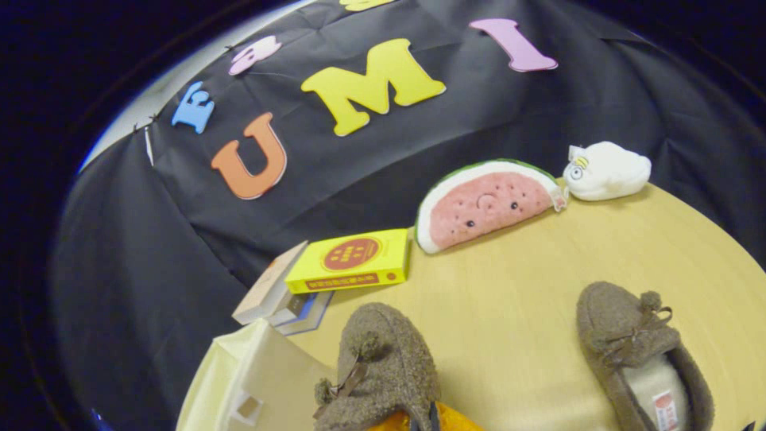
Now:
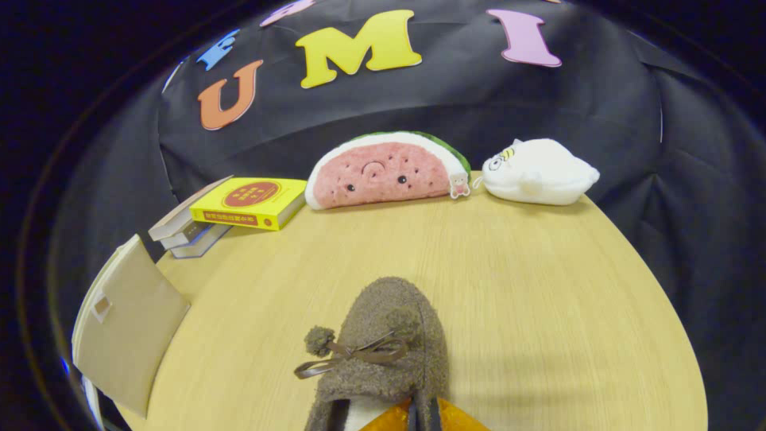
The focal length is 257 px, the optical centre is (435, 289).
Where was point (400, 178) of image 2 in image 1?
[513, 204]
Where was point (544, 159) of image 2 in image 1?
[612, 159]
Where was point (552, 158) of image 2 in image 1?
[617, 157]
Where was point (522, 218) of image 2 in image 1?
[617, 213]
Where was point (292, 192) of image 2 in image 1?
[397, 242]
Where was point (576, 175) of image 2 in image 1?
[640, 166]
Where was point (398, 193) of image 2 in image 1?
[512, 219]
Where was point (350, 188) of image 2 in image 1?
[469, 224]
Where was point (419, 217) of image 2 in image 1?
[547, 234]
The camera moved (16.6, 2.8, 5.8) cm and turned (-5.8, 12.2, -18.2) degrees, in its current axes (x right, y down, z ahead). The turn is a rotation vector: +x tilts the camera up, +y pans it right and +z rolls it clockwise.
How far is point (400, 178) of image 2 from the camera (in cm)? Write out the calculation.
In image 1: (513, 204)
Lens distortion: too large to triangulate
Depth: about 38.8 cm
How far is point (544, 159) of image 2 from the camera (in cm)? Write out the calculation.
In image 1: (612, 159)
Lens distortion: too large to triangulate
Depth: about 32.5 cm
